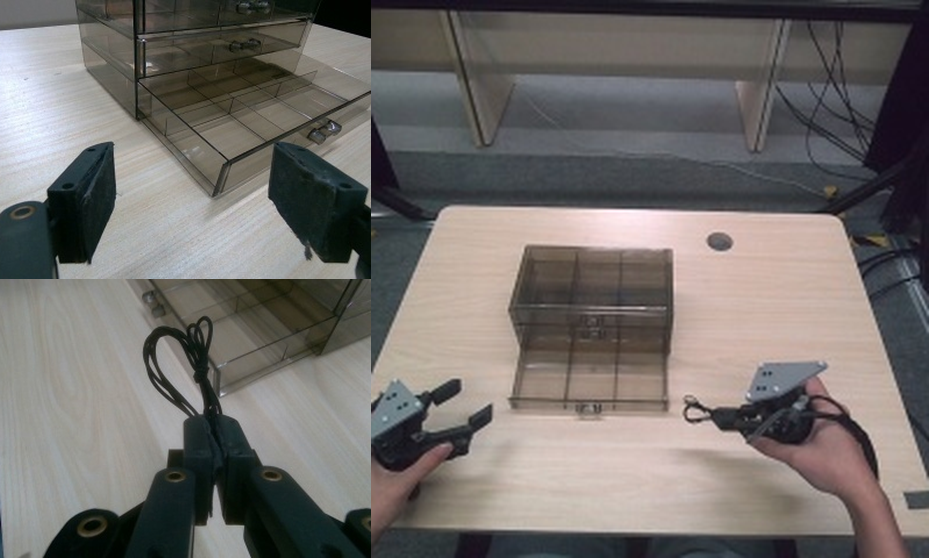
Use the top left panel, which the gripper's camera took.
closest to lens, the spot at <286, 69> or the open bottom drawer near <252, 116>: The open bottom drawer near <252, 116>.
closest to lens, the spot at <242, 239> or the spot at <168, 148>: The spot at <242, 239>.
closest to lens, the spot at <51, 121> or the spot at <129, 210>: The spot at <129, 210>.
closest to lens, the spot at <35, 190> or the spot at <2, 104>: The spot at <35, 190>.
the spot at <242, 239>–the open bottom drawer near <252, 116> distance: 13 cm.
straight-line distance the spot at <2, 104> to the spot at <35, 190>: 12 cm.
range the spot at <168, 148> to the spot at <51, 121>: 10 cm.
est. distance the spot at <286, 69> to the spot at <129, 210>: 28 cm.
